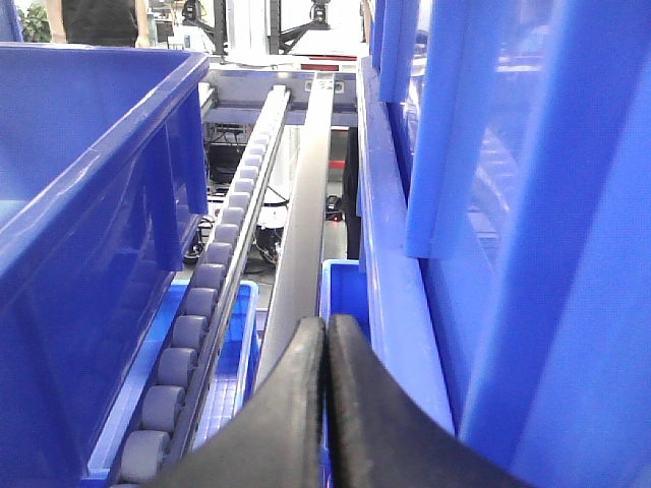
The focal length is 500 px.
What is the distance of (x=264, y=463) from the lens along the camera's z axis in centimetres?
6.2

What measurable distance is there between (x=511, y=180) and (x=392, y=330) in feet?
0.213

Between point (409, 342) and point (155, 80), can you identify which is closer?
point (409, 342)

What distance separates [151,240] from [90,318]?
0.115 metres

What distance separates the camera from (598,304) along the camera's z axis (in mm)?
111

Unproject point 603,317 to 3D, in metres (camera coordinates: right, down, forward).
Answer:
(0.060, 0.019, 0.110)

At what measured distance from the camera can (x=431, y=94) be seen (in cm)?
17.4

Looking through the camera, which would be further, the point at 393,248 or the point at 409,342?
the point at 393,248

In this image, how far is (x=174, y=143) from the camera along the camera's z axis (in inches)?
16.58

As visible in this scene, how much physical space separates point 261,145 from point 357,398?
2.282 ft

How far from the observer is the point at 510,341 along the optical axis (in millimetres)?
134

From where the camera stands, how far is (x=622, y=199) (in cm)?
10.4

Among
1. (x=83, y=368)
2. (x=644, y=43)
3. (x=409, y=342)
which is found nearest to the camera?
(x=644, y=43)

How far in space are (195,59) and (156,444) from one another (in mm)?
322

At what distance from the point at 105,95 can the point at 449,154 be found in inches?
16.43

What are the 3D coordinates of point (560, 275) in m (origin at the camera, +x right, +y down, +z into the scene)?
(0.057, 0.011, 0.122)

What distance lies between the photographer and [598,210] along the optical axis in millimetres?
112

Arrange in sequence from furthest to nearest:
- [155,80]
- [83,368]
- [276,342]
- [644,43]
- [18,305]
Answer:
1. [155,80]
2. [276,342]
3. [83,368]
4. [18,305]
5. [644,43]

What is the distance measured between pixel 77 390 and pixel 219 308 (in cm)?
16.5

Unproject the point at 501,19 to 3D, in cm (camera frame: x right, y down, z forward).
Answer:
(6.3, -7.4, 18.0)

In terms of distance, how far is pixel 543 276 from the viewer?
0.122m

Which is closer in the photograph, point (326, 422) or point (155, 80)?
point (326, 422)

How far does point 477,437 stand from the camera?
137 mm
